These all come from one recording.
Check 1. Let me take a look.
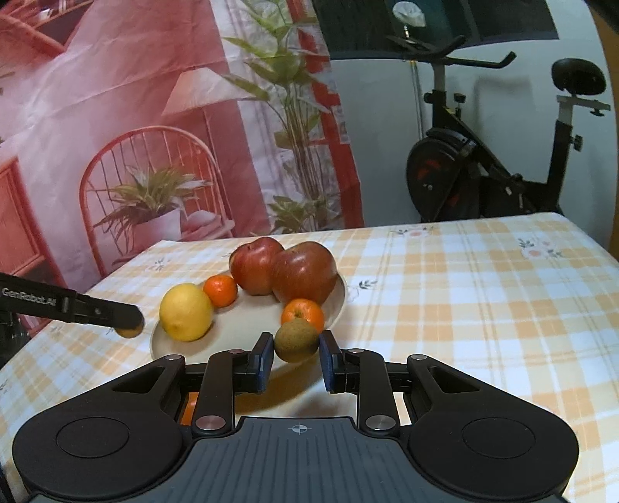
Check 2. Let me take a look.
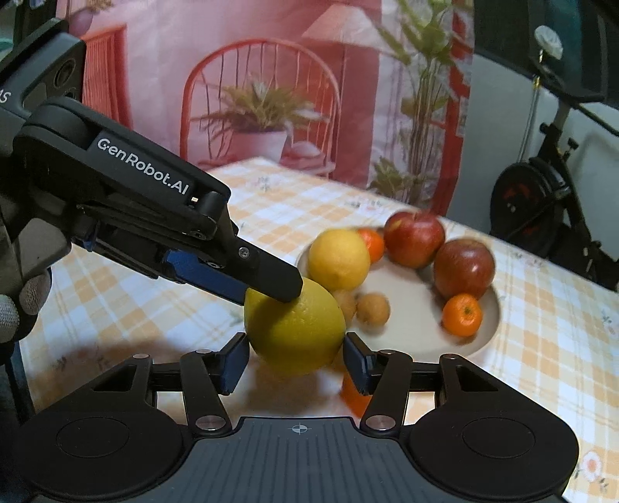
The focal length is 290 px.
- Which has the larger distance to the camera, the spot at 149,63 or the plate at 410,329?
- the spot at 149,63
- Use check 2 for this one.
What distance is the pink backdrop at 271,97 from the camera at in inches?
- 24 inches
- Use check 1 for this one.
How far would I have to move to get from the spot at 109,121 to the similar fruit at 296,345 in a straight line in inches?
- 30 inches
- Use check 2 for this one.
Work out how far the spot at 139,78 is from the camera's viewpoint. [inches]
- 19 inches
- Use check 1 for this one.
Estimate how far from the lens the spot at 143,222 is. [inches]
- 27 inches
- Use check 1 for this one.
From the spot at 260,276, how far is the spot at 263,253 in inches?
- 1 inch
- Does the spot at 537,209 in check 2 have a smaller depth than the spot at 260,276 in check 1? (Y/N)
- N
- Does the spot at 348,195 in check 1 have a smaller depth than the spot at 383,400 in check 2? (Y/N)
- N
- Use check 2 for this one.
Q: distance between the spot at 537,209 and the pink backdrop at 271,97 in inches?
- 44 inches
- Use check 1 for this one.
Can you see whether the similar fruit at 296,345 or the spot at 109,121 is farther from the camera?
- the spot at 109,121
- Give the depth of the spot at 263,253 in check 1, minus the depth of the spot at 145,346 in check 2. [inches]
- 3 inches
